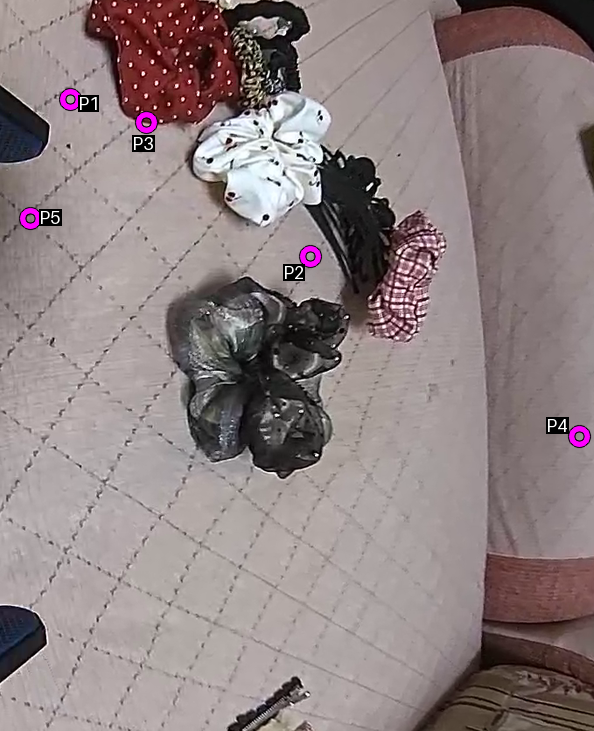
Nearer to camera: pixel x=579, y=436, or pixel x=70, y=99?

Pixel x=70, y=99

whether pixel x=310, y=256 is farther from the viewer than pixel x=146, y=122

Yes

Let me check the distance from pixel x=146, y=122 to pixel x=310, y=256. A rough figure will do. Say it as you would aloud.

Thirteen centimetres

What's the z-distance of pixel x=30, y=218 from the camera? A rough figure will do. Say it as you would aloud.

Nineteen centimetres

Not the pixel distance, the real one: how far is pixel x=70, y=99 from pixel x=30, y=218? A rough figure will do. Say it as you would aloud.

Six centimetres

